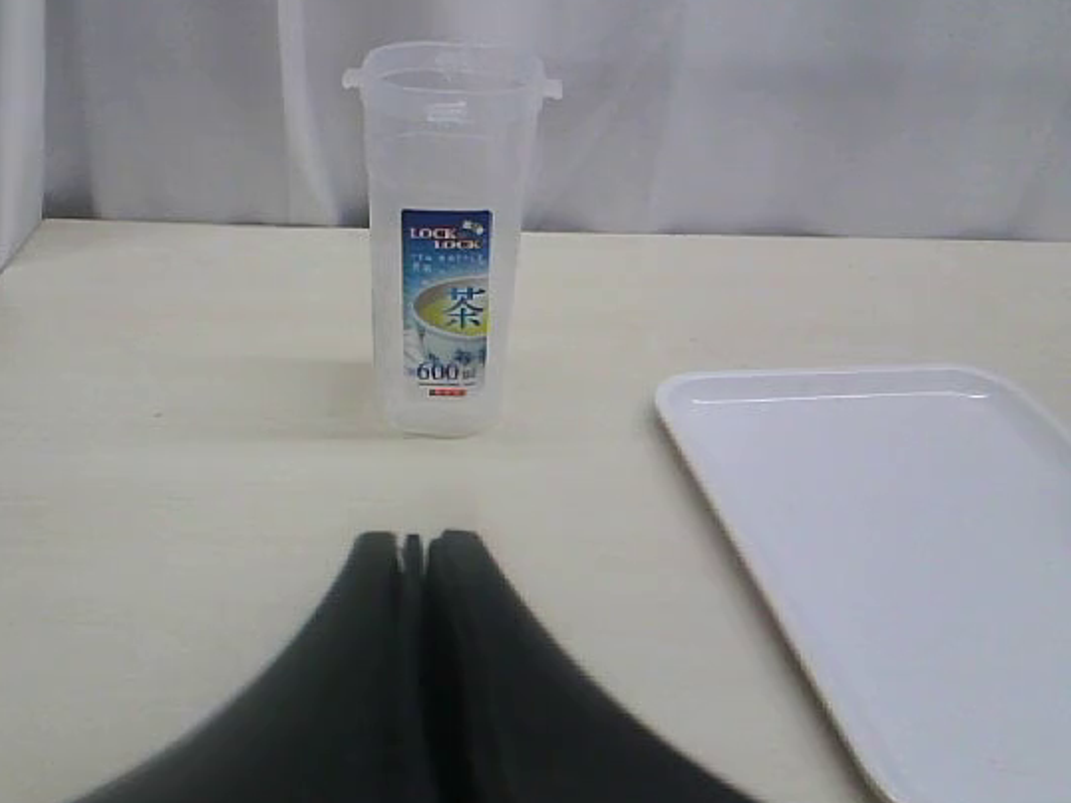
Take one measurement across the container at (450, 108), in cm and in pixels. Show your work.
Real size ≈ 17.9 cm
Edge pixels: (452, 44), (452, 434)
Size in pixels = 434 - 44 = 390 px
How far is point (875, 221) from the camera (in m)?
0.689
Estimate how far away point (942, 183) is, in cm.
67.4
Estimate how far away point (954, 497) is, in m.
0.442
